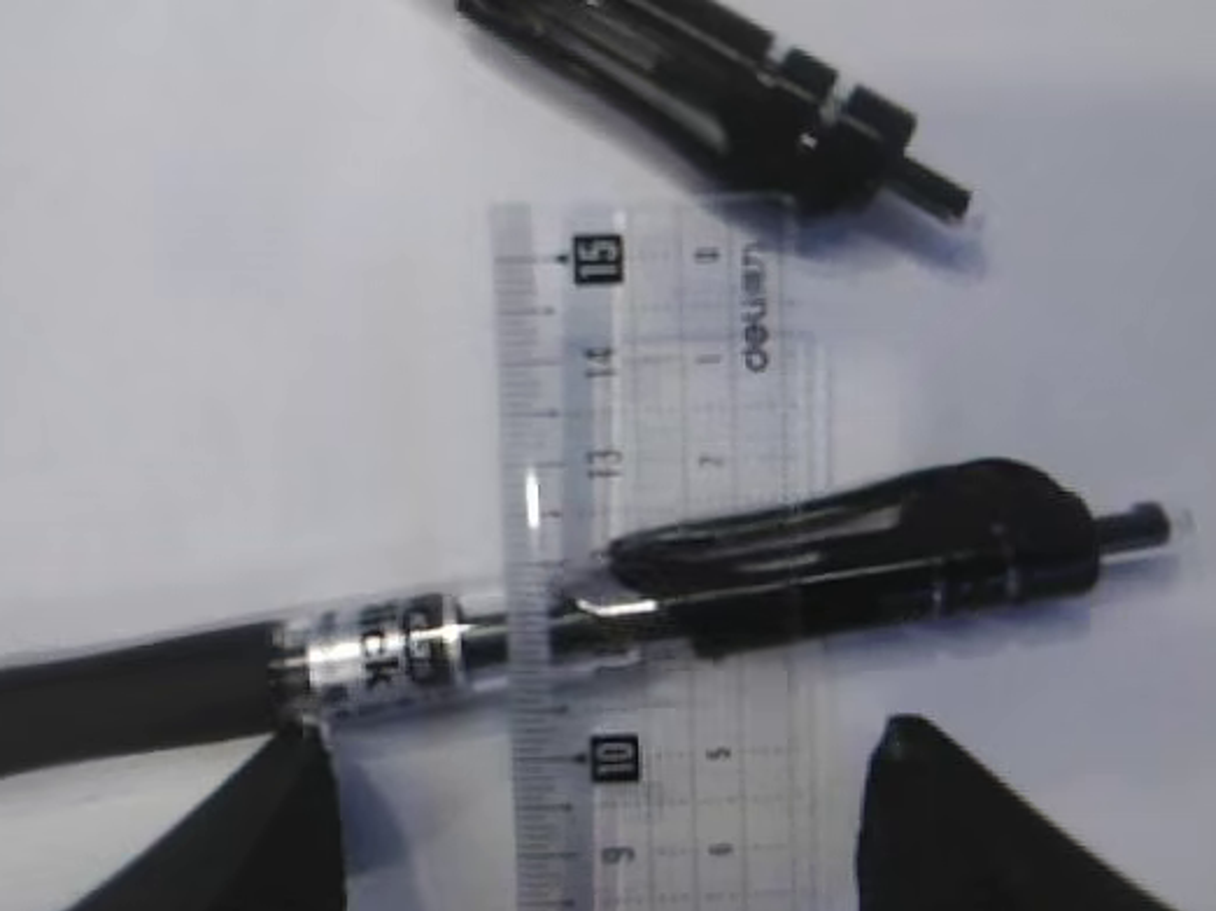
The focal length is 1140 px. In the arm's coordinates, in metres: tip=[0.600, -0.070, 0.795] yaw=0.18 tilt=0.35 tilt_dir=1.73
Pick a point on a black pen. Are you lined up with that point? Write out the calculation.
Black pen: at (557, 616)
Spot straight below the gripper: (593, 744)
Offset right in the picture ≈ -0.004 m
Offset up in the picture ≈ 0.015 m
Picture right, in the arm's axes = (cos(yaw), sin(yaw)) = (cos(0.18), sin(0.18)) = (0.984, 0.179)
Picture up, in the arm's axes = (-sin(yaw), cos(yaw)) = (-0.179, 0.984)
Move = offset right × picture right + offset up × picture up = -0.004 × (0.984, 0.179) + 0.015 × (-0.179, 0.984) = (-0.007, 0.014) m
Goal = tip + move = (0.600, -0.070) + (-0.007, 0.014) = (0.593, -0.056) m
Distance to move = √((-0.007)² + 0.014²) = 0.016 m
Lined up (within 0.02 m)? 0.016 < 0.02, so yes
